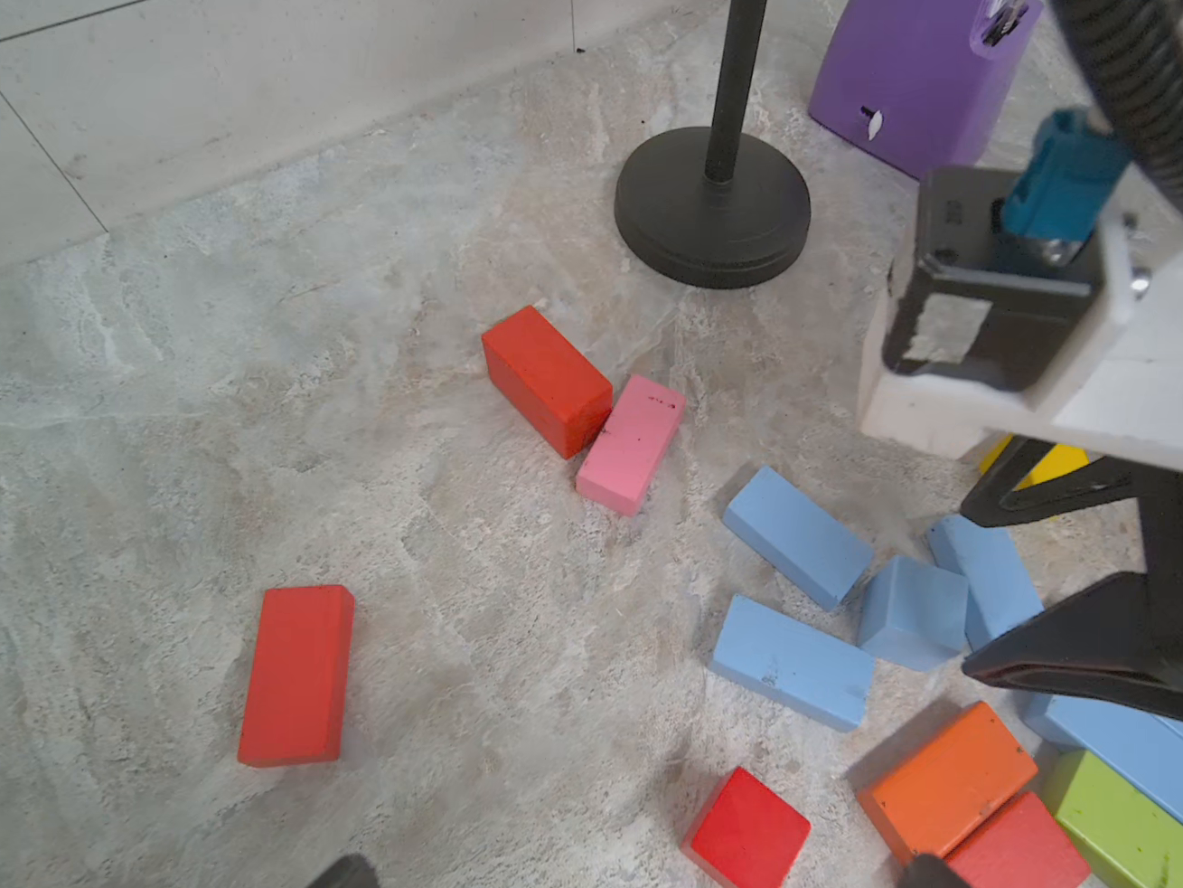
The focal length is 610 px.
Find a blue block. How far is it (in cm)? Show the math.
Position in the image: (802, 540)
Endpoints: (740, 492), (854, 583)
Span in the image = √((854 − 740)² + (583 − 492)²) = 146 px
Physical span ≈ 5.7 cm
Distance from the camera = focal length × physical span ÷ span in the image = 610 × 5.7 ÷ 146 = 23.8 cm
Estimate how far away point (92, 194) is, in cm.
32.4
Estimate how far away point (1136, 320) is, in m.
0.116
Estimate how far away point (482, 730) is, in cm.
22.4
